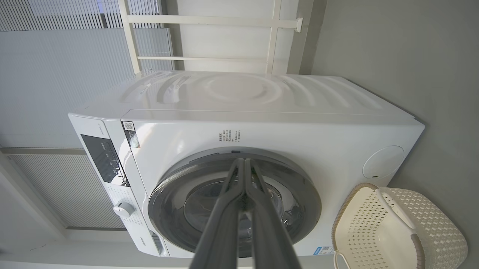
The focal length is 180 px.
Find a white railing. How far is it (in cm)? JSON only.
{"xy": [273, 22], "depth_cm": 89.6}
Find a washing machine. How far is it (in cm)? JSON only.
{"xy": [167, 130], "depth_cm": 36.1}
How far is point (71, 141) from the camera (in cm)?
120.7
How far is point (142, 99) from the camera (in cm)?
43.0
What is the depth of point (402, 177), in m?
0.444
